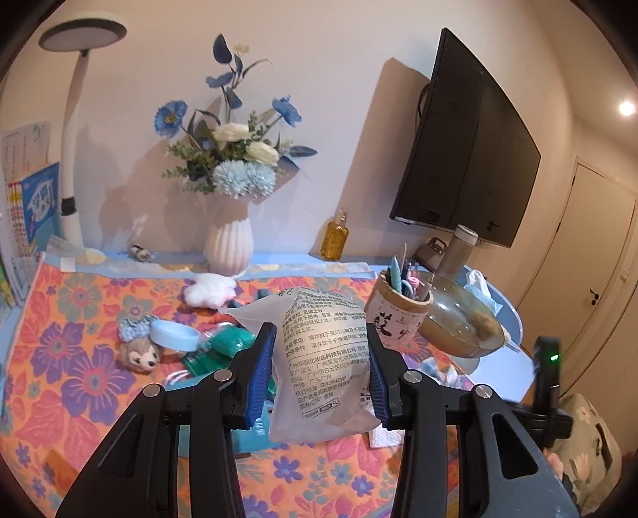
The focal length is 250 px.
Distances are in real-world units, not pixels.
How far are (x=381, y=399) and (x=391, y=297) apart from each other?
0.846ft

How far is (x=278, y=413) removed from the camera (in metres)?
0.096

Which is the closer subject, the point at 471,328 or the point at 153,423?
the point at 153,423

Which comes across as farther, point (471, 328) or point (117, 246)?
point (471, 328)

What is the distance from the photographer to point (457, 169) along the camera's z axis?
1.842ft

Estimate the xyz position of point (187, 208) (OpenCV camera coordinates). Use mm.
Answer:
(-268, -119, 450)

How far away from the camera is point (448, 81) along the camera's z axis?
40.6 cm

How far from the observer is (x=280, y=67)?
14.15 inches

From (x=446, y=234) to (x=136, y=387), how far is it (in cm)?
98.4

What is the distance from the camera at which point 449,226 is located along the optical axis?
668 millimetres

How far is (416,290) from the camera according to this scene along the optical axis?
0.355 meters

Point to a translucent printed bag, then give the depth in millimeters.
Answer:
(325, 359), 99 millimeters

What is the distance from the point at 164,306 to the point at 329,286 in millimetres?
321

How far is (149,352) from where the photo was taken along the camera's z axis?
226 mm

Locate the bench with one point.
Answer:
(80, 398)

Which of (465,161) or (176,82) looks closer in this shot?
(176,82)

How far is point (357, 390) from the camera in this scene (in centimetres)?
9.8

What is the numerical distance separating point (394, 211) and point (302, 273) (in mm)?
259

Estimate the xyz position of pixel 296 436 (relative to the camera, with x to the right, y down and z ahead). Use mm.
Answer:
(-9, 76, 91)
